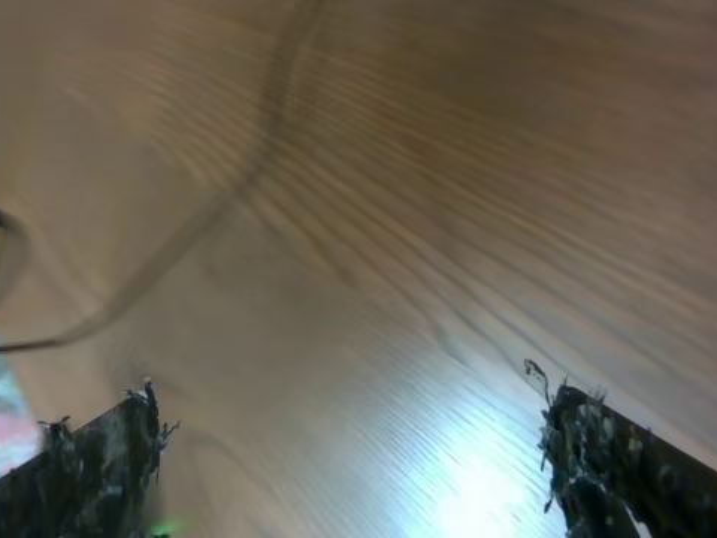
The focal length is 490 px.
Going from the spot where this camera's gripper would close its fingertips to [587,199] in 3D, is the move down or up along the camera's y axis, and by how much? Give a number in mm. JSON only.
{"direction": "up", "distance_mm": 69}

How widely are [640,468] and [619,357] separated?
0.601 feet

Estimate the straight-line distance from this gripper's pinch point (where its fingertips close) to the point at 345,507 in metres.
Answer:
0.269

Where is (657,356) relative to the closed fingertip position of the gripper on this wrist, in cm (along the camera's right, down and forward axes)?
(14.0, 0.5, 13.0)

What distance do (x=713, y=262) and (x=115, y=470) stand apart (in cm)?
23.8

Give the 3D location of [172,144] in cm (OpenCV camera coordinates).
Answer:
(-18.3, -12.3, 46.8)

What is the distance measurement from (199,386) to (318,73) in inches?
11.26

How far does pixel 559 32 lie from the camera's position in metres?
0.252

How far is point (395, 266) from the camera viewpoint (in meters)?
0.310

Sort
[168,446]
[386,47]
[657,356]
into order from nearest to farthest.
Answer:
[657,356] < [386,47] < [168,446]

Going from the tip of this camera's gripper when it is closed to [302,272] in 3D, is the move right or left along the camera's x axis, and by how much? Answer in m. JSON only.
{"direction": "left", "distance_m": 0.037}

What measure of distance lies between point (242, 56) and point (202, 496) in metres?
0.389

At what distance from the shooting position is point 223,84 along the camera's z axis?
0.420 metres

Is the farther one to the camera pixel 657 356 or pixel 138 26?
pixel 138 26

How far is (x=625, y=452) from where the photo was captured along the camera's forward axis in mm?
75

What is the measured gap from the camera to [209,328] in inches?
16.76

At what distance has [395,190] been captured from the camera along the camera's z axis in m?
0.311

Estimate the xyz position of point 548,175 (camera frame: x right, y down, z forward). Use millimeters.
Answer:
(98, -48, 255)

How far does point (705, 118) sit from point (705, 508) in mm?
213

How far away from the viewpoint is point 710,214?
0.214 meters

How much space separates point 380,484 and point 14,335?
68.7 centimetres

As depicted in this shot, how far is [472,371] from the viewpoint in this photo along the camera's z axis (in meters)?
0.277

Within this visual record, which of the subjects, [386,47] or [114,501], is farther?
[386,47]

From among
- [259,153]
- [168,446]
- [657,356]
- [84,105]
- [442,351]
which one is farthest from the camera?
[84,105]

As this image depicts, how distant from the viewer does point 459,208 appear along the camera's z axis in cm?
28.4

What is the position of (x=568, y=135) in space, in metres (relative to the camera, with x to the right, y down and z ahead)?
(0.106, -0.068, 0.250)

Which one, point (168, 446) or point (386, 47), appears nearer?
point (386, 47)
